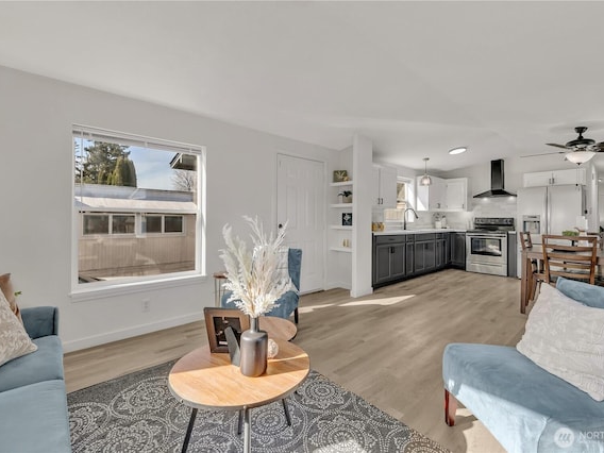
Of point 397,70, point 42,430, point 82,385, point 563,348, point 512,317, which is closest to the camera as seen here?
point 42,430

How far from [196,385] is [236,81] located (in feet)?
8.24

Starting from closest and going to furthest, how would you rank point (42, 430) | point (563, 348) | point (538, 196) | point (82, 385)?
1. point (42, 430)
2. point (563, 348)
3. point (82, 385)
4. point (538, 196)

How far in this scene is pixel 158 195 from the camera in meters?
3.38

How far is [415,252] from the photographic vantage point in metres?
5.86

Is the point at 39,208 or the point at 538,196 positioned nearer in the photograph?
the point at 39,208

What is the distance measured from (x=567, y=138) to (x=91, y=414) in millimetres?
6521

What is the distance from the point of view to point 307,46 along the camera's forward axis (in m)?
2.26

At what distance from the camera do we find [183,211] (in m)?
3.53

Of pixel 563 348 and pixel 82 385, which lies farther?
pixel 82 385

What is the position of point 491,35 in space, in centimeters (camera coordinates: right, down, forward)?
(132, -133, 206)

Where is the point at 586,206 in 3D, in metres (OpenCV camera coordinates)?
(5.32, -0.37, 5.47)

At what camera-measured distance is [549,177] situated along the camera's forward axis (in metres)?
5.76

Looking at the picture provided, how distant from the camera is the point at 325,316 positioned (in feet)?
12.1

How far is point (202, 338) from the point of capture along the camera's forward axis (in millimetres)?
3019

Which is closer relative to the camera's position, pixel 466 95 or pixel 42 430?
pixel 42 430

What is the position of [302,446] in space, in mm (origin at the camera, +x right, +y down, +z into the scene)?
(6, 1164, 1605)

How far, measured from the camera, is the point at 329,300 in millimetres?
4384

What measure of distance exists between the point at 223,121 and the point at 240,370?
121 inches

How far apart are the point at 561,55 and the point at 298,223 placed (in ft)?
11.1

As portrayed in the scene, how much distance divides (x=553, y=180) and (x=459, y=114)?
365cm

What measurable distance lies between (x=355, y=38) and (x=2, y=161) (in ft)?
9.50

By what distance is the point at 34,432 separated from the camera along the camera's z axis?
3.77 feet
